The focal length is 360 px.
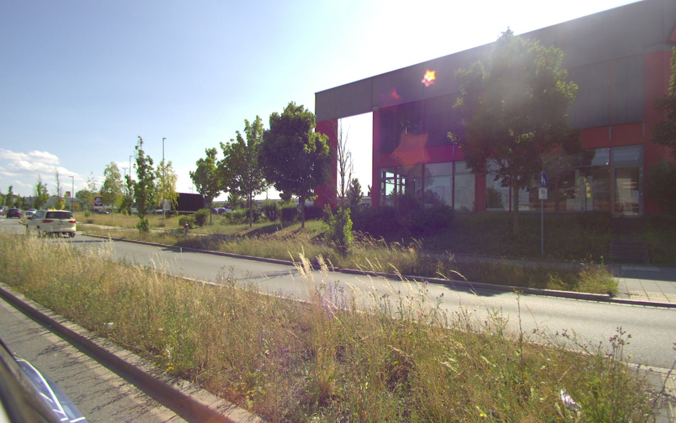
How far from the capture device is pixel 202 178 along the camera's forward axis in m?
29.0

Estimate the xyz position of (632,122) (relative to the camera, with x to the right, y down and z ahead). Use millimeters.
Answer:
(15111, -4442, 18589)

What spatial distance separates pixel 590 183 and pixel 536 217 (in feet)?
11.1

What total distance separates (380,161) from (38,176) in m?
39.3

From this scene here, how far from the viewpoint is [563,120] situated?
1451 centimetres

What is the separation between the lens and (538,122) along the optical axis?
16933 millimetres

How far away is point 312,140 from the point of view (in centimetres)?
2195

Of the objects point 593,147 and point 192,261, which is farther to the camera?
point 593,147

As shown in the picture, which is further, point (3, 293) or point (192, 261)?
point (192, 261)

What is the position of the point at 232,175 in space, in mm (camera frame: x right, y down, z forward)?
(-7636, -2509, 25601)

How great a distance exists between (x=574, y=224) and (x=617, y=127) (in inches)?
245

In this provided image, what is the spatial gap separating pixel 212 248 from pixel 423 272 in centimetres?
974

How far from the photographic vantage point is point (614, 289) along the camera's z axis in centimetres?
726

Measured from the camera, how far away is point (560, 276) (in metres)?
8.47

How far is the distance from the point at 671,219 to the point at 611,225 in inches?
103

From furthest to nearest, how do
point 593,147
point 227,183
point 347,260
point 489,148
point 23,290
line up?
point 227,183, point 593,147, point 489,148, point 347,260, point 23,290

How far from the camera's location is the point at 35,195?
39.9 meters

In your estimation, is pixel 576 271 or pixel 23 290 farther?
pixel 576 271

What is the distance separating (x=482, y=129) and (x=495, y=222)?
16.6 ft

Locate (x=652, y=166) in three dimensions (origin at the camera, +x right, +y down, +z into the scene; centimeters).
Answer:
(1565, -217, 1808)

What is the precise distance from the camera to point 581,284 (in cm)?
789

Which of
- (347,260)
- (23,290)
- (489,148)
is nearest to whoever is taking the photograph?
(23,290)

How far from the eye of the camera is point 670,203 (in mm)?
15759
